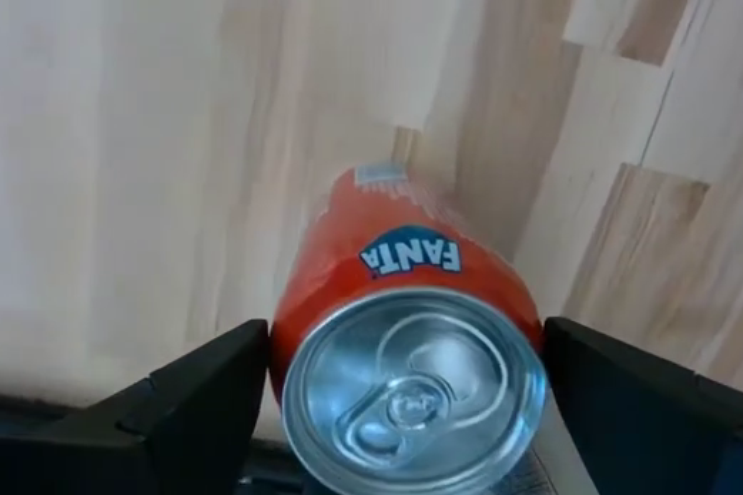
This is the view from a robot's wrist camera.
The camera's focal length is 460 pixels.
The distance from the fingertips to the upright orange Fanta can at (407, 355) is 0.7 inches.
